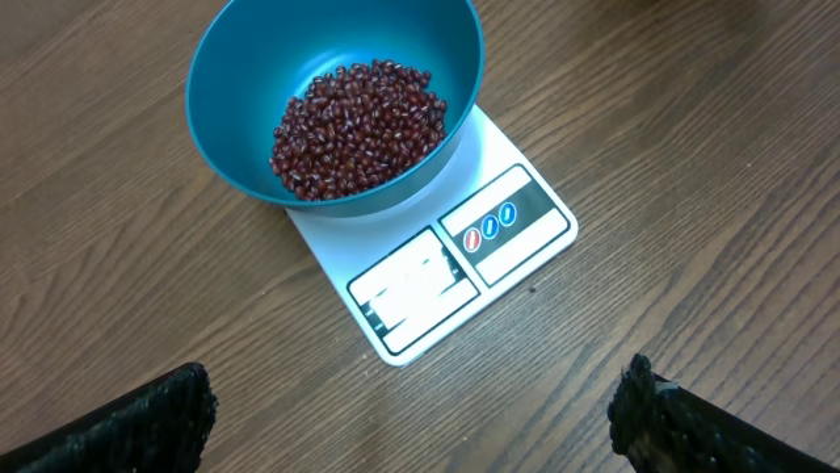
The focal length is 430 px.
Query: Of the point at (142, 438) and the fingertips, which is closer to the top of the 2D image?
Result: The fingertips
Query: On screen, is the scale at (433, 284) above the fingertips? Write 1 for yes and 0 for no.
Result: 1
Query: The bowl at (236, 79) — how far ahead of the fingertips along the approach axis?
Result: 8.4 inches
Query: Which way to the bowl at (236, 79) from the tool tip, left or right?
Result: Left
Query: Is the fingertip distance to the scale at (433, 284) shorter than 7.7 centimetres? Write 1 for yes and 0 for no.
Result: 0
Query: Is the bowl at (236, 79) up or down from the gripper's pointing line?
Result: Up
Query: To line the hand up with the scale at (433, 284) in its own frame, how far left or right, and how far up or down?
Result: Right: 0.3 inches and down: 2.9 inches
